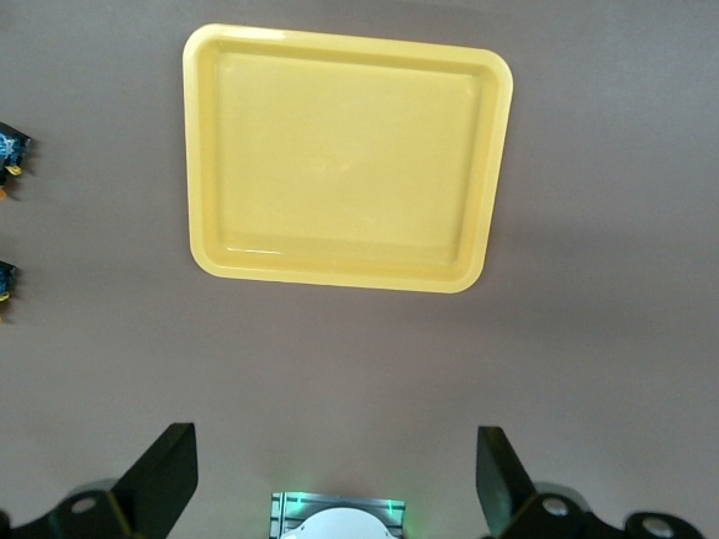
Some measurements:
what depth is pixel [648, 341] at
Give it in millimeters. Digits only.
607
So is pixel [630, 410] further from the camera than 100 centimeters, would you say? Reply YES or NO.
NO
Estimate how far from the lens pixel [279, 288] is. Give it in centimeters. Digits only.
58.6
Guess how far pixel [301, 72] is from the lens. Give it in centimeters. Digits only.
50.1
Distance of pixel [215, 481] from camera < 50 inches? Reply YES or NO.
YES
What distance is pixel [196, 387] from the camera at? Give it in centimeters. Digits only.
63.6
